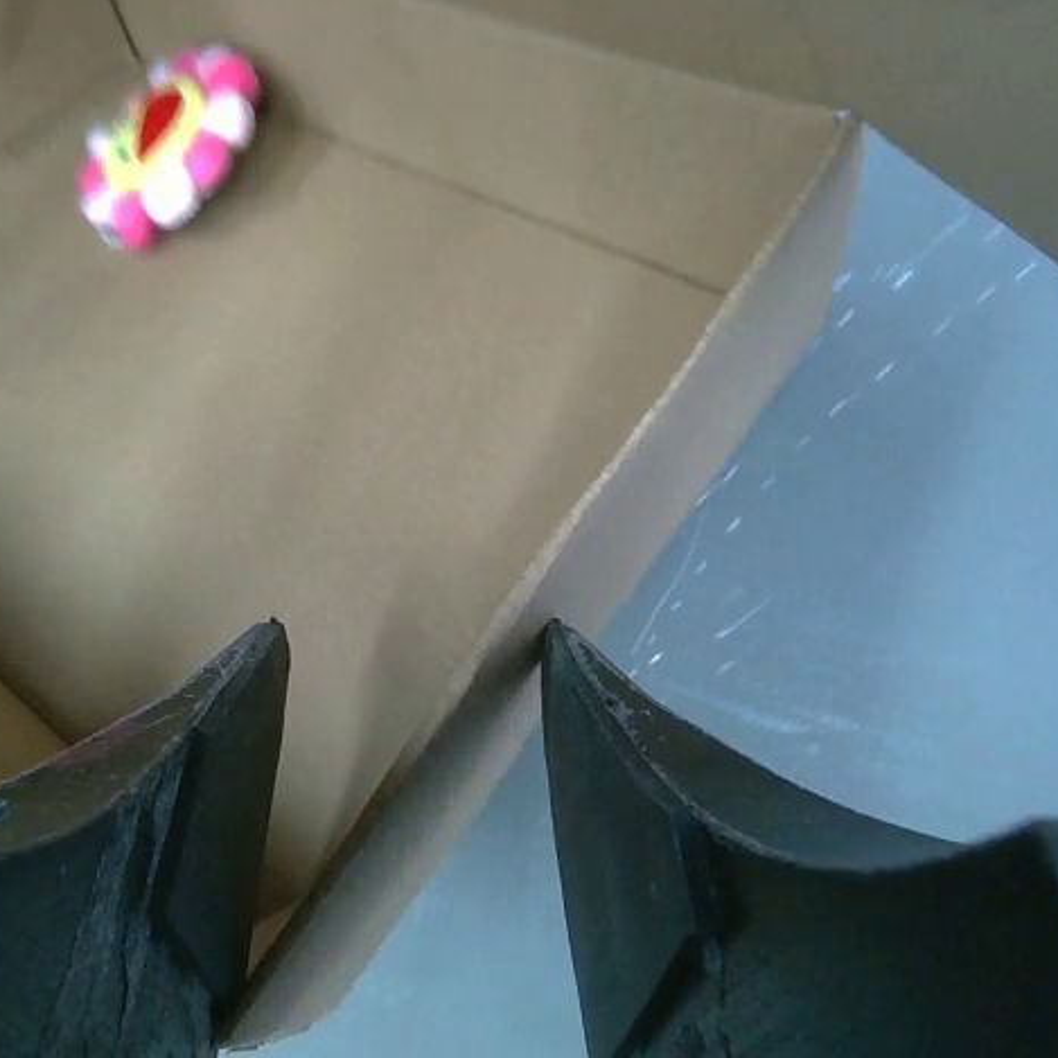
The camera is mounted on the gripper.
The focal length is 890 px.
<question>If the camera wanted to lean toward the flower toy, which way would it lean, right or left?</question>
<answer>left</answer>
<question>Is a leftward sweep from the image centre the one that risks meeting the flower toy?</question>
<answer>yes</answer>
